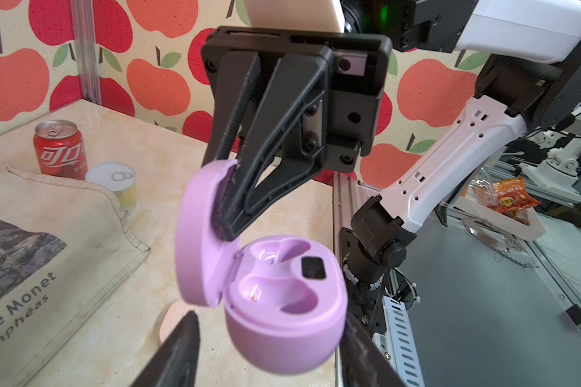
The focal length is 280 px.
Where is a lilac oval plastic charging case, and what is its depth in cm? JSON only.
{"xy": [278, 279], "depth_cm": 9.2}
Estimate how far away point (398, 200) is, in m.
0.415
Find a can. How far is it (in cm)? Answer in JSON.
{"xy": [59, 147], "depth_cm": 42.3}
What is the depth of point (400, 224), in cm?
40.8
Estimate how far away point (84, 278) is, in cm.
35.5
